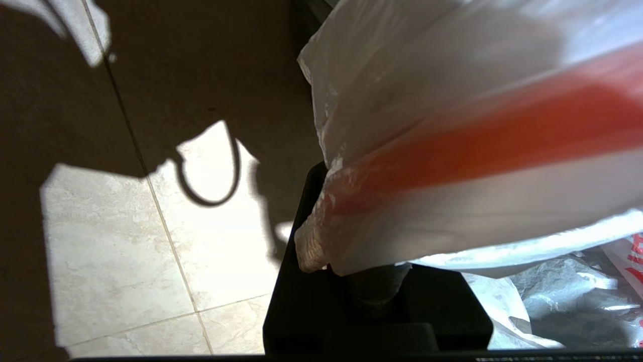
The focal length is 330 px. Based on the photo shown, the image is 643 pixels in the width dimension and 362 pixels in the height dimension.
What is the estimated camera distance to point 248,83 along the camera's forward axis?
0.311m

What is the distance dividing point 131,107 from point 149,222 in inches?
4.79

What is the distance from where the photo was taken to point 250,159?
1.134ft

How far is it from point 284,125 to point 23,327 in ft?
1.180

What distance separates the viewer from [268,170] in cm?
35.6

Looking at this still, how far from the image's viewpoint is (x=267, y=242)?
39.7cm

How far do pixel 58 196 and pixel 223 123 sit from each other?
170mm

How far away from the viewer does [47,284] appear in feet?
1.122

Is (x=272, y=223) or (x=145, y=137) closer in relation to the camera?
(x=145, y=137)

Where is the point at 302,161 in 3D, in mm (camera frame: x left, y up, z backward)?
(19, 25, -365)

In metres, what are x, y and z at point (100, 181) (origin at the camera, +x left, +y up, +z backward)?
(0.210, 0.002, -0.312)

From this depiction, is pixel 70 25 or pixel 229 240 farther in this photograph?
pixel 229 240

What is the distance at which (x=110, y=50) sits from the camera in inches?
10.65

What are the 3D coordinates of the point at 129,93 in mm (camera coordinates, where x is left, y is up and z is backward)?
(168, 80, -288)

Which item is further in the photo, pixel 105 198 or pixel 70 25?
pixel 105 198

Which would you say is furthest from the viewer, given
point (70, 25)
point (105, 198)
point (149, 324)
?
point (149, 324)

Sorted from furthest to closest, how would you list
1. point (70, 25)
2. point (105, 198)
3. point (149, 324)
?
1. point (149, 324)
2. point (105, 198)
3. point (70, 25)

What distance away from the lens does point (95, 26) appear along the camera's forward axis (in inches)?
10.30

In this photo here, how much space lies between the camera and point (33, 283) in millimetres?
337

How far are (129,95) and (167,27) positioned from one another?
0.068 metres

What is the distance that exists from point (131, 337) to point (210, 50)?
0.354 m

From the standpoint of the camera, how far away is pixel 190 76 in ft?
0.968

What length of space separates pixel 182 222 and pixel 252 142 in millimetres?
118
